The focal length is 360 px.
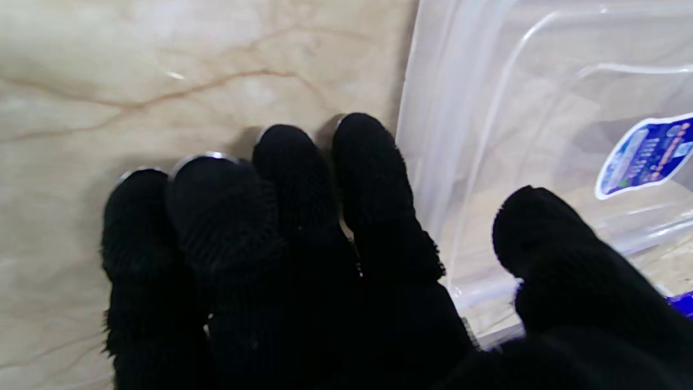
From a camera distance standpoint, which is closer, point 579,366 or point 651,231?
point 579,366

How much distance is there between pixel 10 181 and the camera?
0.081m

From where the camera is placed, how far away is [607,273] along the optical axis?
0.076 metres

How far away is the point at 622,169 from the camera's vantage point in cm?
16.8

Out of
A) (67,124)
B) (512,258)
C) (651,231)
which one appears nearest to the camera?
(67,124)

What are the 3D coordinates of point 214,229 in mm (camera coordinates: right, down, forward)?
(-28, 7, 76)

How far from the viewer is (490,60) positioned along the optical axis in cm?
10.5

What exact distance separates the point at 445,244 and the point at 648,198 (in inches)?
5.07

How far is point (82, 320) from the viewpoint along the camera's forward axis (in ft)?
0.363

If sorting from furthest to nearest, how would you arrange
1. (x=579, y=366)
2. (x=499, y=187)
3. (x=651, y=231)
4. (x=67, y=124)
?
(x=651, y=231) > (x=499, y=187) > (x=67, y=124) > (x=579, y=366)

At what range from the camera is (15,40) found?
0.066 metres

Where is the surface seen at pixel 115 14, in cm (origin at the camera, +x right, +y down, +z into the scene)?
(-4.6, -3.6, 6.9)

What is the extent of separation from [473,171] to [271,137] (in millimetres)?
78

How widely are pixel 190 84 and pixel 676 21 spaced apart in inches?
6.36

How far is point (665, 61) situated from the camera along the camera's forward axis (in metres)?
0.134

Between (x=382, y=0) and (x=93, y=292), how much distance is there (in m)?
0.116

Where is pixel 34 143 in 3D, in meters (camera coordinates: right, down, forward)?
(-0.070, -0.011, 0.078)

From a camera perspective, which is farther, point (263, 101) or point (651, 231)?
point (651, 231)

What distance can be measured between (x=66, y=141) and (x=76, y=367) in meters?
0.088

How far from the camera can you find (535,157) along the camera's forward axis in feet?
0.460

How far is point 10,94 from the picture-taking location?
0.233 ft

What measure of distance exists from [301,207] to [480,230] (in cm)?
10.1

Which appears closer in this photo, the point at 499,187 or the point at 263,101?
the point at 263,101
